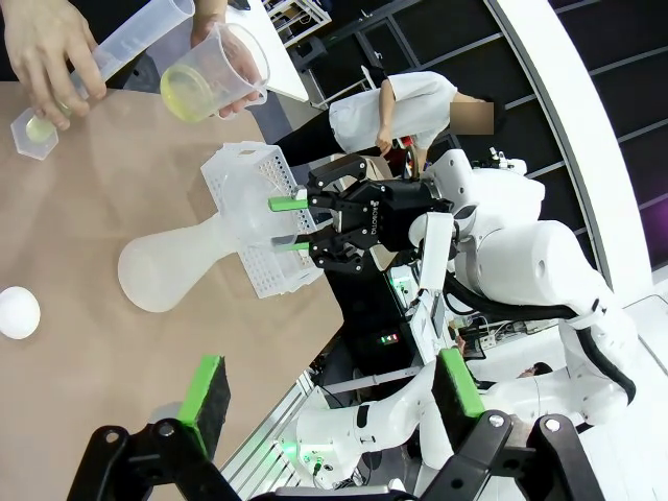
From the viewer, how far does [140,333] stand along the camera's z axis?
42.7 cm

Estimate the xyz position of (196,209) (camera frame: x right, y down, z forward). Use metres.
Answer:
(-0.231, -0.081, 0.609)

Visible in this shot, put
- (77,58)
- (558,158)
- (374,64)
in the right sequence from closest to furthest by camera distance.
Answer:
(77,58) → (558,158) → (374,64)

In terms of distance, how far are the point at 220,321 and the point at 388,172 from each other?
88.97 inches

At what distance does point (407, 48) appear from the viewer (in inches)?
166.21

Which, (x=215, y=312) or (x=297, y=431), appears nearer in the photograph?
(x=215, y=312)

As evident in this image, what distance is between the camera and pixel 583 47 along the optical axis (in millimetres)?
3259

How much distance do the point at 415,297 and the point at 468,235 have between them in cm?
149.5

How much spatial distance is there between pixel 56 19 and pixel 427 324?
204.1cm

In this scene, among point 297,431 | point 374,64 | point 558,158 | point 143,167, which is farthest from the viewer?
point 374,64

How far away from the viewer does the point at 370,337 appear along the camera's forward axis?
272.1cm

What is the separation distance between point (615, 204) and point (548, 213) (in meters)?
0.920

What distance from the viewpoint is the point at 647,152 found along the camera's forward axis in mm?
3344

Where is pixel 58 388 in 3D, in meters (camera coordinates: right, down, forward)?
(-0.284, 0.136, 0.301)

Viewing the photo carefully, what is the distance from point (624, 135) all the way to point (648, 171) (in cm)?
57.2

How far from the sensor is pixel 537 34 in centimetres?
341.8

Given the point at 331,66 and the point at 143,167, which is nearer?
the point at 143,167

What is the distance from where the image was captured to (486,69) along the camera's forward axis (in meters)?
4.017

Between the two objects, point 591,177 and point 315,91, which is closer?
point 591,177

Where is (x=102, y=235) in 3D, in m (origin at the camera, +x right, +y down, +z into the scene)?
(-0.294, -0.028, 0.420)

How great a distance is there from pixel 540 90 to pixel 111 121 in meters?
4.682

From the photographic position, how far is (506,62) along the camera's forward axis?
12.816 ft

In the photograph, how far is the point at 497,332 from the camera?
4.652 meters
